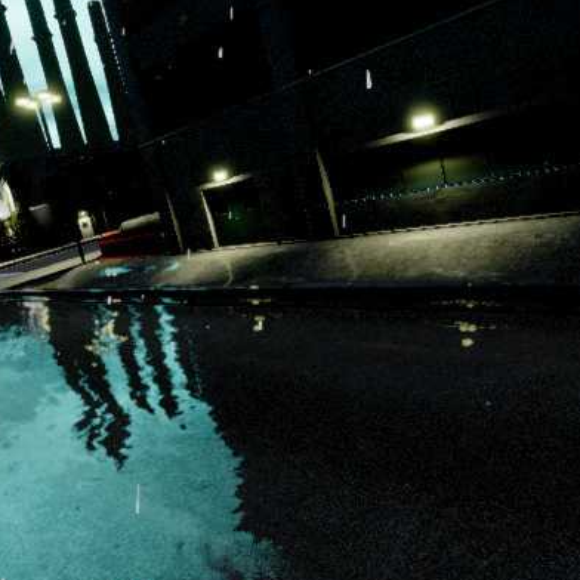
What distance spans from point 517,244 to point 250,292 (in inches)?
223

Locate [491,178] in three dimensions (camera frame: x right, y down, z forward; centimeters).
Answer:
(498, -290, 1242)

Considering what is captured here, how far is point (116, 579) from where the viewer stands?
3.90 metres

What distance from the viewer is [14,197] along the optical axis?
148 ft

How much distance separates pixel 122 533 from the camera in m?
4.38

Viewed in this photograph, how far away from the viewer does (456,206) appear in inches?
516

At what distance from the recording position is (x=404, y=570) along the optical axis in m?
3.58

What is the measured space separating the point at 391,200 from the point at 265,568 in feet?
38.6

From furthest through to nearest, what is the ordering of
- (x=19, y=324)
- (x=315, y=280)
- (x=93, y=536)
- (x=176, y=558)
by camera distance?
(x=19, y=324) > (x=315, y=280) > (x=93, y=536) > (x=176, y=558)

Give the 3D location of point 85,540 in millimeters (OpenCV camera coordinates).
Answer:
(-1853, 2208, 4371)

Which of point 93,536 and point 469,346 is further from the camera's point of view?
point 469,346

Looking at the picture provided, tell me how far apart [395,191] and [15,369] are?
430 inches

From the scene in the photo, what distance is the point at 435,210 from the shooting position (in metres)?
13.5

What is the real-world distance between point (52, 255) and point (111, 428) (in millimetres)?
42044

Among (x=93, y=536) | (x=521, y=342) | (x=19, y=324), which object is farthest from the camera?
(x=19, y=324)

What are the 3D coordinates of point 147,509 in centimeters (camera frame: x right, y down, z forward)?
(-137, 202, 463)

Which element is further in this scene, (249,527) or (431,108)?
(431,108)

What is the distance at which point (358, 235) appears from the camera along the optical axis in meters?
14.9

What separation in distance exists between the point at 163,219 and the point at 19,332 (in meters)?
8.76

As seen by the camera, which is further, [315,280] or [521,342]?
[315,280]

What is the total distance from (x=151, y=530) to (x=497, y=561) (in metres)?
2.68

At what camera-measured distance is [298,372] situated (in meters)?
6.84

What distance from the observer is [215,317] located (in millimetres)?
10290
